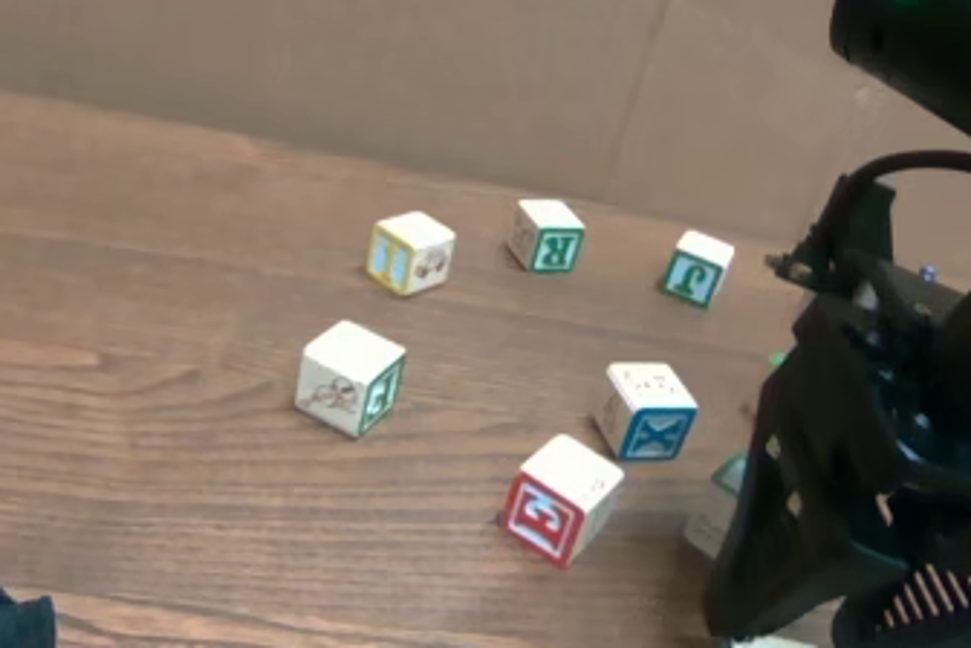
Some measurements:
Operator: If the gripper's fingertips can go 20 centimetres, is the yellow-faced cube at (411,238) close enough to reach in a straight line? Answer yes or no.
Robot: no
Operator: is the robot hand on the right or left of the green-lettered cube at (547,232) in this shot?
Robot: left
